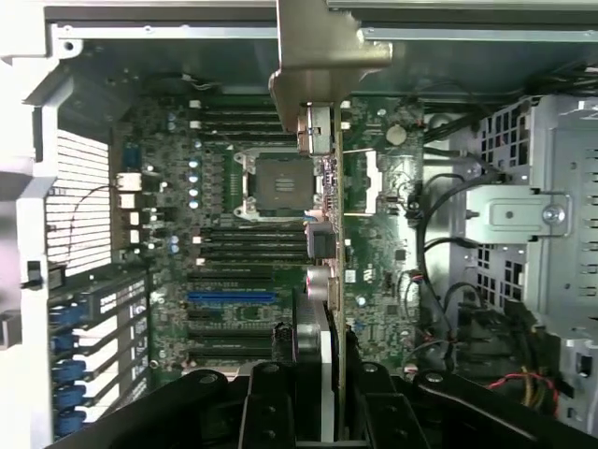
Question: If you guide a person facing the camera toward the metal bracket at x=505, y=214 by clock directions, with 12 straight ahead, is it closer to 9 o'clock or 3 o'clock?
Answer: 9 o'clock

Question: Would the metal bracket mostly fit inside a crop of the image's left half?
Answer: No

